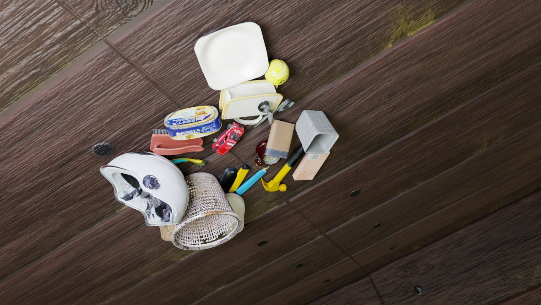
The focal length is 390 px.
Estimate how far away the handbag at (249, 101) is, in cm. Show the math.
Edges: (220, 117), (282, 95)
Real size parallel to the image plane ≈ 18.3 cm
Size in the image = √((282 - 220)² + (117 - 95)²) = 66 px
Distance = focal length × real size / size in the image = 390 × 18.3 / 66 = 108.1 cm
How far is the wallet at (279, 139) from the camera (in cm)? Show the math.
Edges: (283, 121), (275, 156)
Real size parallel to the image plane ≈ 11.4 cm
Size in the image = √((283 - 275)² + (156 - 121)²) = 36 px
Distance = focal length × real size / size in the image = 390 × 11.4 / 36 = 123.5 cm
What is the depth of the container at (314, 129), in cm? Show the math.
Edges: (316, 110), (316, 153)
Real size parallel to the image plane ≈ 13.4 cm
Size in the image = 153 - 110 = 43 px
Distance = focal length × real size / size in the image = 390 × 13.4 / 43 = 121.5 cm
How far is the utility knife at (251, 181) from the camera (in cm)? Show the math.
Edges: (237, 194), (267, 167)
Real size parallel to the image plane ≈ 14.8 cm
Size in the image = √((267 - 237)² + (194 - 167)²) = 40 px
Distance = focal length × real size / size in the image = 390 × 14.8 / 40 = 144.3 cm
